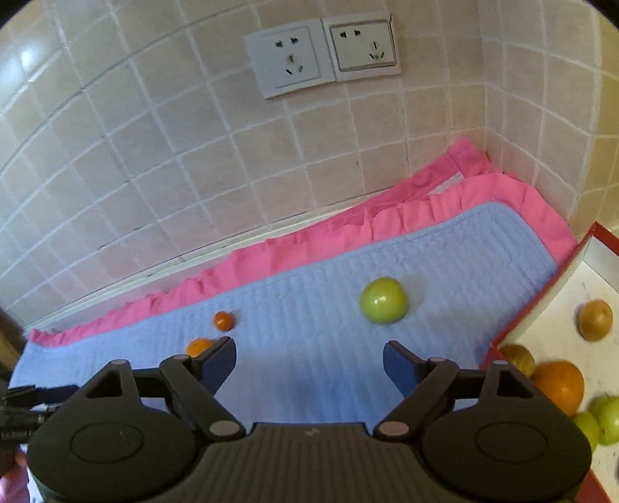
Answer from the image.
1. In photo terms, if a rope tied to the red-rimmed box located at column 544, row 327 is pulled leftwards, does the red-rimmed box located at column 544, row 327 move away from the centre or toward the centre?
toward the centre
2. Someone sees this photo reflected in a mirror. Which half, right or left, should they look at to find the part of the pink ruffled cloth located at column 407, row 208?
left
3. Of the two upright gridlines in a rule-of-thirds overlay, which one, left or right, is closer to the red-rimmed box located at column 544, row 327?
right
